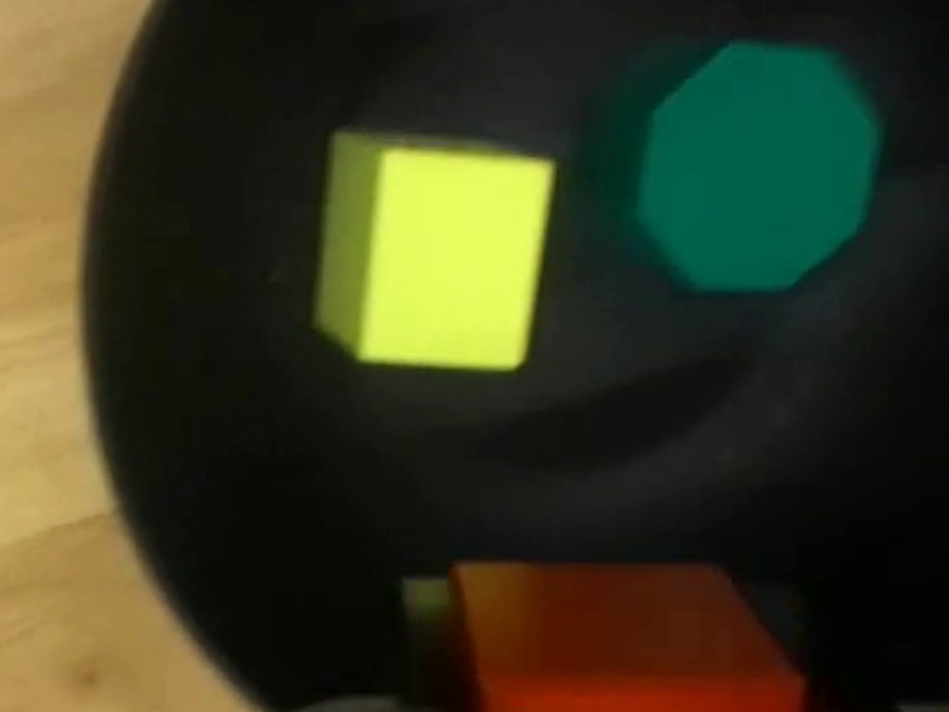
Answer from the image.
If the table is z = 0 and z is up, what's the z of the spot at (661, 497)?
roughly 16 mm

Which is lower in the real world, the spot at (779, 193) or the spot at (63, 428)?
the spot at (63, 428)

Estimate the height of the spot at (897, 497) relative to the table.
roughly 43 mm

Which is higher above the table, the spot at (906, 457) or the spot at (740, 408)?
the spot at (906, 457)

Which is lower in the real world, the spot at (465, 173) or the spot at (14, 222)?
the spot at (14, 222)

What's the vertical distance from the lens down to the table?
roughly 263 mm

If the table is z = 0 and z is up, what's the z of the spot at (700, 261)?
roughly 43 mm

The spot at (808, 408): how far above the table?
roughly 24 mm

